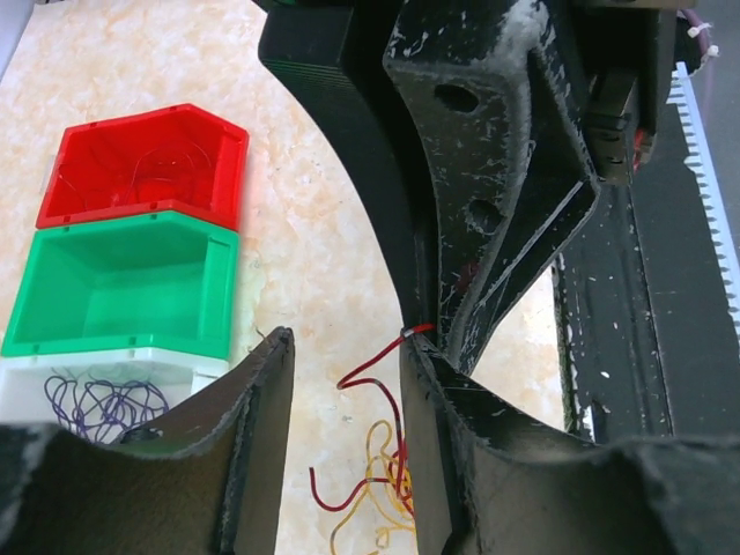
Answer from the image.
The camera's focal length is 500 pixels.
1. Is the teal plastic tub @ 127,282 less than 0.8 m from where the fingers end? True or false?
True.
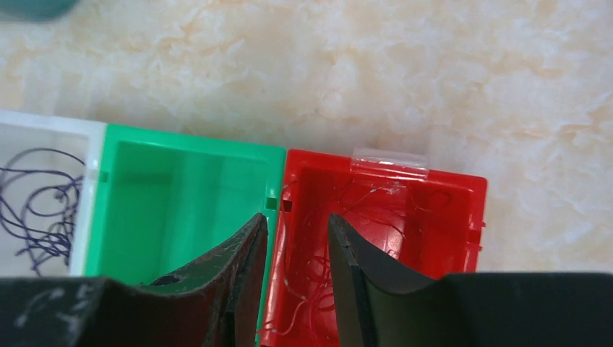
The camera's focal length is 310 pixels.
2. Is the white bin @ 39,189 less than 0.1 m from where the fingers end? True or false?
False.
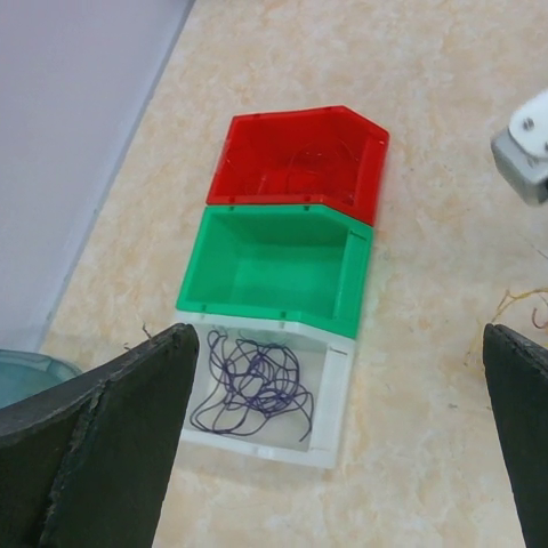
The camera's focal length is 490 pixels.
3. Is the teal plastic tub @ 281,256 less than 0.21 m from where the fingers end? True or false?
False.
